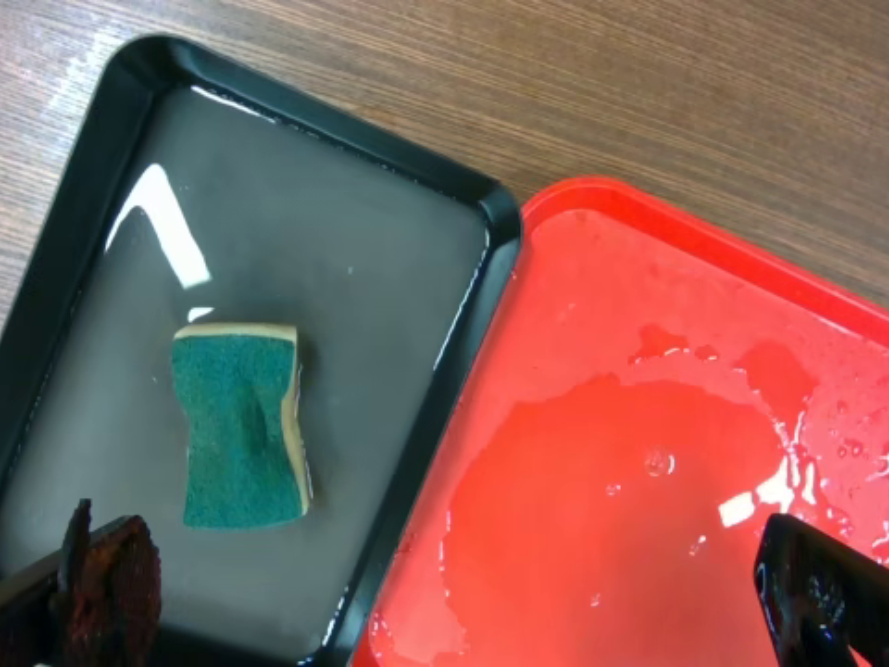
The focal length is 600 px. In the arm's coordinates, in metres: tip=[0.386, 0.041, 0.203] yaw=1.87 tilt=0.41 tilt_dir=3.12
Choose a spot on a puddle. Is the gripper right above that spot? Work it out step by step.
Puddle: pixel (625, 491)
Where the gripper would land: (398, 375)
Gap right in the image ≈ 0.123 m
Gap up in the image ≈ -0.065 m
Image right, in the arm's axes = (cos(yaw), sin(yaw)) = (cos(1.87), sin(1.87)) = (-0.295, 0.956)
Image up, in the arm's axes = (-sin(yaw), cos(yaw)) = (-0.956, -0.295)
Move = gap right × image right + gap up × image up = 0.123 × (-0.295, 0.956) + (-0.065) × (-0.956, -0.295) = (0.026, 0.137) m
Target = tip + move = (0.386, 0.041) + (0.026, 0.137) = (0.412, 0.178) m
Distance to move = √(0.026² + 0.137²) = 0.139 m
Lined up (within 0.02 m)? 0.139 ≥ 0.02, so no
